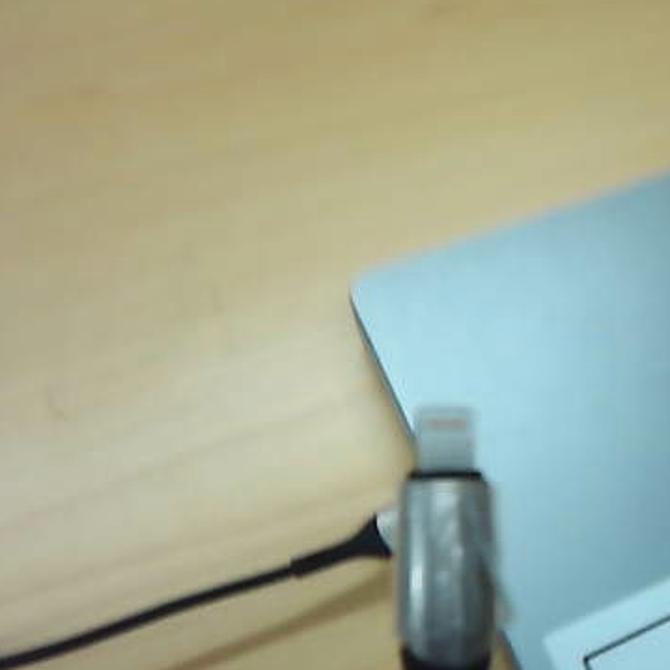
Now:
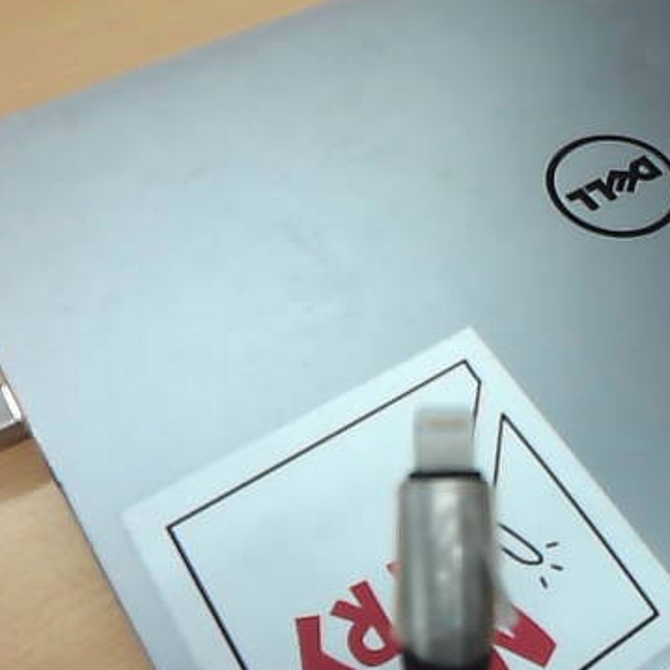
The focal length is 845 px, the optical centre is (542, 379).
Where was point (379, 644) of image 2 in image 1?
out of view
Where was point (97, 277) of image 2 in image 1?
[510, 409]
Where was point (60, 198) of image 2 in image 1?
[476, 331]
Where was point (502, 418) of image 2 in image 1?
out of view
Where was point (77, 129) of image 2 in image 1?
[486, 268]
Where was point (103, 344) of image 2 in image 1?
[518, 473]
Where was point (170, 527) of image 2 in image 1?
[587, 659]
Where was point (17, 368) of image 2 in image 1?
hidden
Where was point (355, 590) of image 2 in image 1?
out of view
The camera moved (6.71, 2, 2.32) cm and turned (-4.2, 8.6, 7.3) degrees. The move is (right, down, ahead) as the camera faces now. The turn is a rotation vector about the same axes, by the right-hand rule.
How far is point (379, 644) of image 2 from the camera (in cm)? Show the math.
Match in image 1: out of view, so can't triangulate
Estimated depth ≈ 17.4 cm
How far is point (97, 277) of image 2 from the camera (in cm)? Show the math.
Match in image 1: (510, 409)
Lens distortion: small
With the camera's turn undone = (510, 409) rotated by (4.2, -8.6, -7.3) degrees = (382, 359)
Parallax in x = 382 - 97 = 285 px
Pixels from centre = 382 - 542 = -160 px
Depth = (focal length * move right - pixels from centre * move ahead) / parallax = (845 * 6.71 - (-160) * 2.32) / 285 = (5669.95 - (-371.2)) / 285 = 6041.15 / 285 = 21.2 cm
